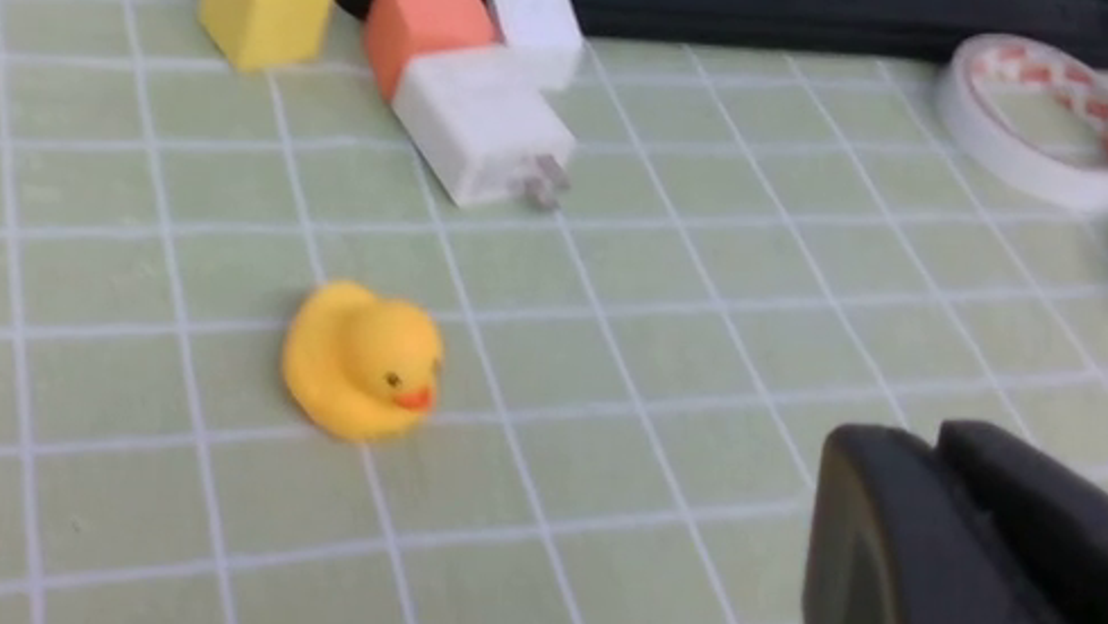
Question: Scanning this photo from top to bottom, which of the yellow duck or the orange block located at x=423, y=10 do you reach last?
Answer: The yellow duck

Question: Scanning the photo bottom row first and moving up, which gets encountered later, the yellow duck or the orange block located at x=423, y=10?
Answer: The orange block

